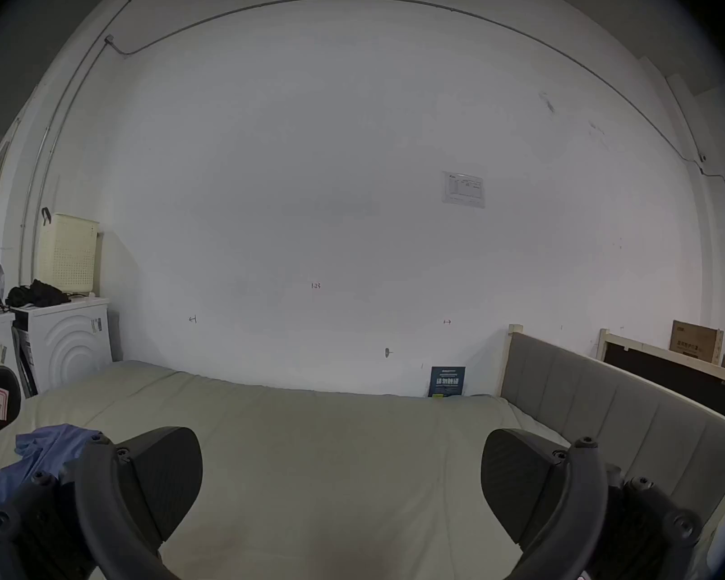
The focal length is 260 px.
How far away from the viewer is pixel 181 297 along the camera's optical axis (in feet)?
3.58

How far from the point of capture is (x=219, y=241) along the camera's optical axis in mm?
1093

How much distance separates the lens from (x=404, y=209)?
3.674 ft

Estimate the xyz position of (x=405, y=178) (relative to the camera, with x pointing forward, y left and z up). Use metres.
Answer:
(1.117, -0.205, 0.519)

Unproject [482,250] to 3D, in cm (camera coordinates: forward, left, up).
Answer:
(113.5, -57.4, 19.1)

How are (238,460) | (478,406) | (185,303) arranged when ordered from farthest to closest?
(185,303)
(478,406)
(238,460)

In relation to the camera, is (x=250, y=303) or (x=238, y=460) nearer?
(x=238, y=460)

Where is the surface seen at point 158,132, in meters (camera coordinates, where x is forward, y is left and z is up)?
(1.060, 1.242, 1.033)

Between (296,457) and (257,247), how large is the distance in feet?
2.92

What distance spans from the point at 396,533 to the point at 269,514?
265mm

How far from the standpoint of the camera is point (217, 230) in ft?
3.58

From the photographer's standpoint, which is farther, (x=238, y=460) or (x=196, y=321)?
(x=196, y=321)

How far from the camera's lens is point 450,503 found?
42.4 centimetres

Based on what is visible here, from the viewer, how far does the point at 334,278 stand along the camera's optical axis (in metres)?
1.11

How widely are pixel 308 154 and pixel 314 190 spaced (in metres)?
0.20

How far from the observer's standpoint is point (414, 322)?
113.1 centimetres

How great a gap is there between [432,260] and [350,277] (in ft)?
1.24

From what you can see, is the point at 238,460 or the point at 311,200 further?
the point at 311,200

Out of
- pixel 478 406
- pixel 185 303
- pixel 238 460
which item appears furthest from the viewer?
pixel 185 303

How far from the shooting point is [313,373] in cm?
111.2

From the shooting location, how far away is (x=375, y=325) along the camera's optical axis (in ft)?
3.69

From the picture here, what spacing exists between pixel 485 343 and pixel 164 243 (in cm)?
172.9

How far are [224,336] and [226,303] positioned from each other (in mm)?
162
